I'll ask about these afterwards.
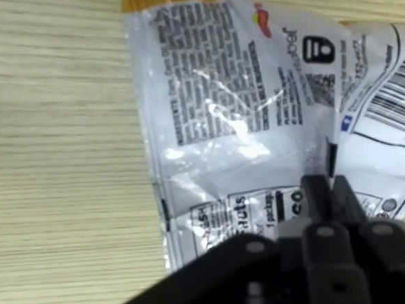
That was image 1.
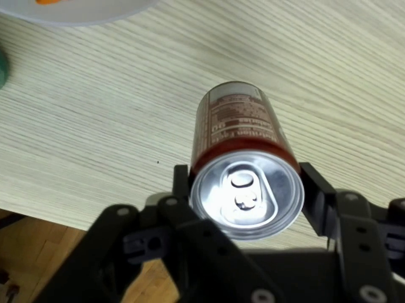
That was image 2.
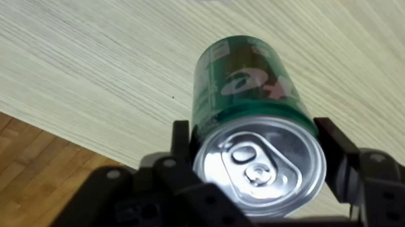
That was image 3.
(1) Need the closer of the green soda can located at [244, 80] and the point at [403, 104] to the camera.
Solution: The green soda can located at [244, 80].
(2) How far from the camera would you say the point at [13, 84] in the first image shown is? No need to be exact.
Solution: Around 26 cm.
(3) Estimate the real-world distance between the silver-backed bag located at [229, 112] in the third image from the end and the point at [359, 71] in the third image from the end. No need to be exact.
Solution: Around 4 cm.
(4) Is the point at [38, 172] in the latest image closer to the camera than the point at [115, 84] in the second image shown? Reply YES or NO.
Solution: NO.
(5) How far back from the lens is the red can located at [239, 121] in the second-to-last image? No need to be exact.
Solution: Around 16 cm.
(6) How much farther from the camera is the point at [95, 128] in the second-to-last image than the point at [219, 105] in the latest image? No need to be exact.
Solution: 16 cm.
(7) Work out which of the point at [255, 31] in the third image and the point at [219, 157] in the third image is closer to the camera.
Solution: The point at [219, 157] in the third image.
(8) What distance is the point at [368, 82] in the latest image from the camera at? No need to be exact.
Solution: Around 46 cm.
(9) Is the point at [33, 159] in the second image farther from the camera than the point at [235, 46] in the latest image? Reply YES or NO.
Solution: YES.
